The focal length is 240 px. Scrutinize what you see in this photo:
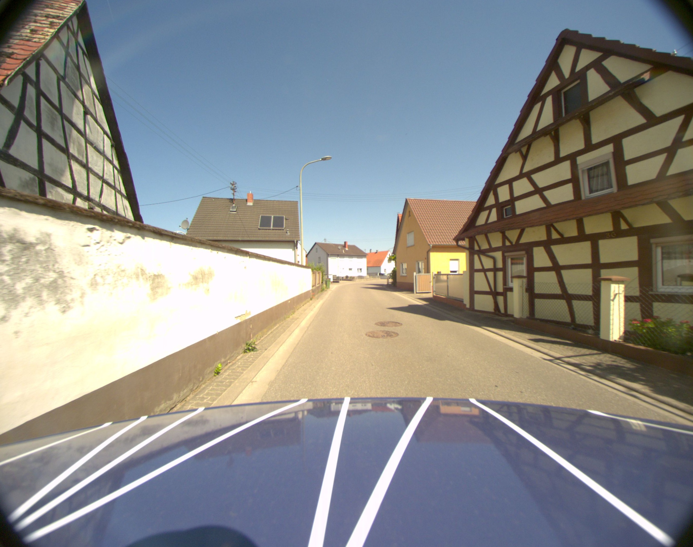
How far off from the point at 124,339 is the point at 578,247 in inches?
343

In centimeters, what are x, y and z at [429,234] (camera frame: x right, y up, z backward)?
(627, 320, -1872)

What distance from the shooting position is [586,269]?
5.91 meters

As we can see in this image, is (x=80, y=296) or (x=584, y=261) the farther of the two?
(x=584, y=261)

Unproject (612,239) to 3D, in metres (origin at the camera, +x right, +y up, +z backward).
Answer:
(5.94, 0.81, -5.46)

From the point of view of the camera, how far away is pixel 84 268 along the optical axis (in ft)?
5.87

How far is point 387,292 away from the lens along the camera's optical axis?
872 inches

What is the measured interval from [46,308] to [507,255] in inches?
374

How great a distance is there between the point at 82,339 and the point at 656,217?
28.7ft

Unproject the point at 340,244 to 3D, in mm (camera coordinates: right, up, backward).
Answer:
(-1830, 8164, -62927)

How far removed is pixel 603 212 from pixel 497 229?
9.46ft

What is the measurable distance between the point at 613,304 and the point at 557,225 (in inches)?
99.0

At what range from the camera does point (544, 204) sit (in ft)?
22.0

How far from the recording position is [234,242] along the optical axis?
2088cm

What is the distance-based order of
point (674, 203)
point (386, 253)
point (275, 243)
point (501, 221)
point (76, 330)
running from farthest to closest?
point (386, 253) → point (275, 243) → point (501, 221) → point (674, 203) → point (76, 330)

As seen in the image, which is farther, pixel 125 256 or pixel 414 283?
pixel 414 283

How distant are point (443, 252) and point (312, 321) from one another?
43.5 ft

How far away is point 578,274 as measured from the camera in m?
6.12

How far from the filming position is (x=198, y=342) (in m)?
3.18

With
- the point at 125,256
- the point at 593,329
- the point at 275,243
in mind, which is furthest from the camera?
the point at 275,243

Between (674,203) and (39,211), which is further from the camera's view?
(39,211)

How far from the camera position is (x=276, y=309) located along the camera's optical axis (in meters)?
6.85

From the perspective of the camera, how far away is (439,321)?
28.9ft
